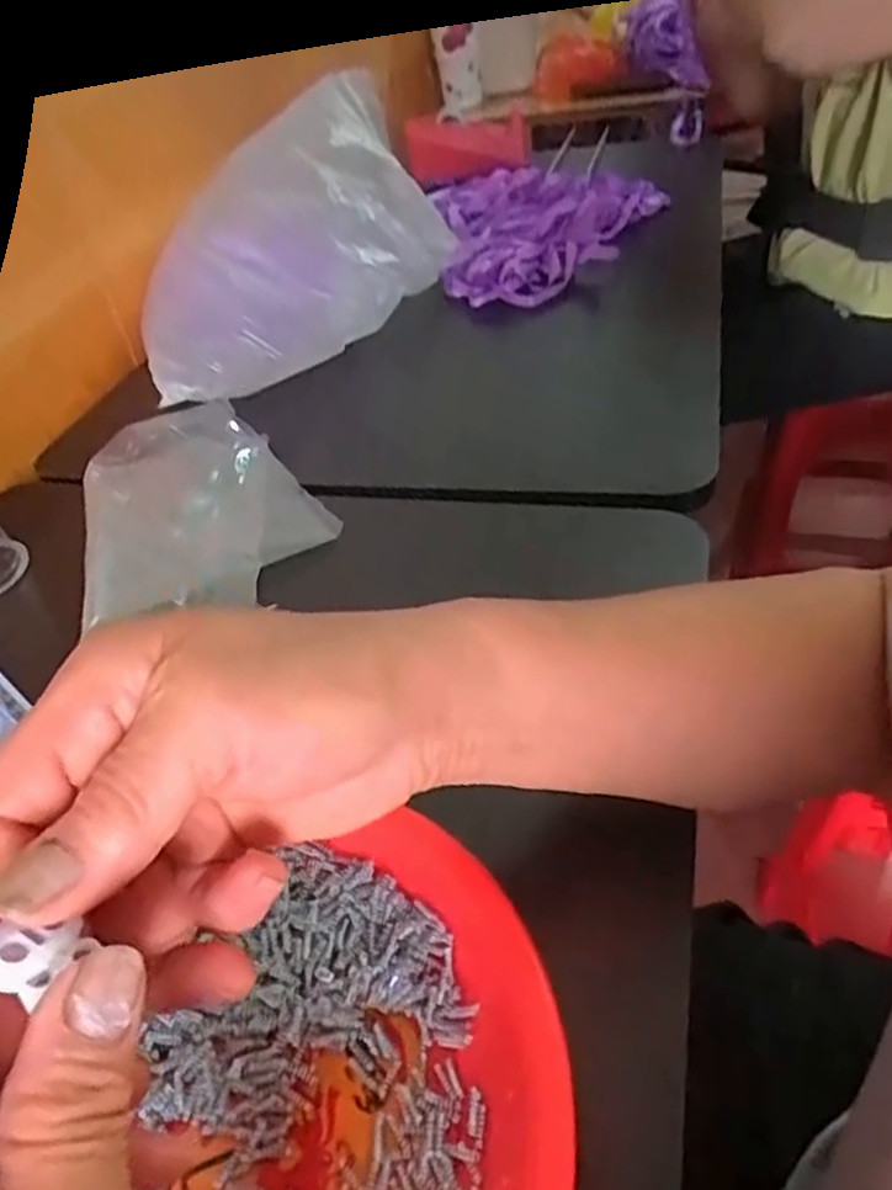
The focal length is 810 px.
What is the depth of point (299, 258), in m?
0.579
